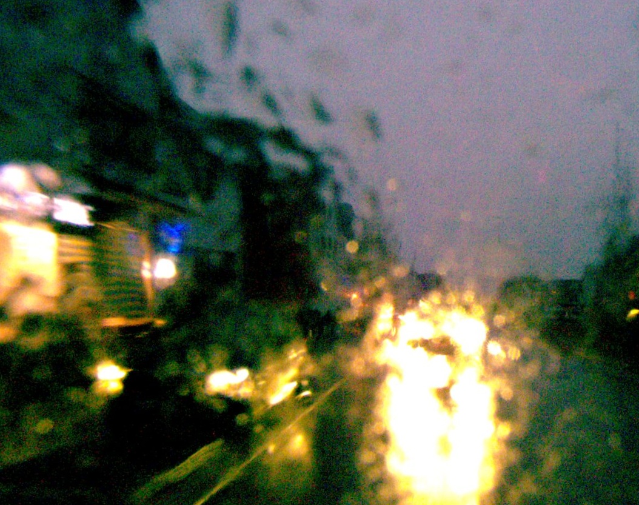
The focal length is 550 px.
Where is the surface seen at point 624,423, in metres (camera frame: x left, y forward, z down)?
(-4.12, 6.63, 2.27)

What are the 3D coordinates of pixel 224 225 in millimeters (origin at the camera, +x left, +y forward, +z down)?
(2771, 18418, -784)

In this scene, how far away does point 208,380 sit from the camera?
21.4 feet

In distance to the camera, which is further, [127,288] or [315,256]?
[315,256]

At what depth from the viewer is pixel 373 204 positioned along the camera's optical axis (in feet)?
108

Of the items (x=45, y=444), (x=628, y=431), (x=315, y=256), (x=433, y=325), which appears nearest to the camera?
(x=628, y=431)

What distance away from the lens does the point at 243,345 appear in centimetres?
829

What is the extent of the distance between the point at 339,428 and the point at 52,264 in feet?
19.7

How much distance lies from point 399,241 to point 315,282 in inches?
221

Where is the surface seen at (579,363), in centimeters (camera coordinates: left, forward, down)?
(-683, 1326, 284)

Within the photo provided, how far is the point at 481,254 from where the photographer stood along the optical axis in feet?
135

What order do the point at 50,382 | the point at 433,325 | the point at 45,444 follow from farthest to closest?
the point at 433,325 → the point at 50,382 → the point at 45,444

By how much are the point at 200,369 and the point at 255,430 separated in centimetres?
111

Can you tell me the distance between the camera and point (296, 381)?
344 inches

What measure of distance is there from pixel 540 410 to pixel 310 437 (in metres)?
3.52

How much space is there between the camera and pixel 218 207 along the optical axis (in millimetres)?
18227

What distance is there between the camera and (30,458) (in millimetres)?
6801

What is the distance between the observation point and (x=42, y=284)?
10.6m

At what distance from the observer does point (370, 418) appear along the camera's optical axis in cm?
857

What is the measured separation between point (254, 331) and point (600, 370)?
8.34 metres

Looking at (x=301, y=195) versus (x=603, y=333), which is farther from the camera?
(x=301, y=195)

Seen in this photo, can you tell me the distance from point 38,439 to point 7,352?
1.19 meters

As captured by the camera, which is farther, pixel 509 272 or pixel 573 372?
pixel 509 272
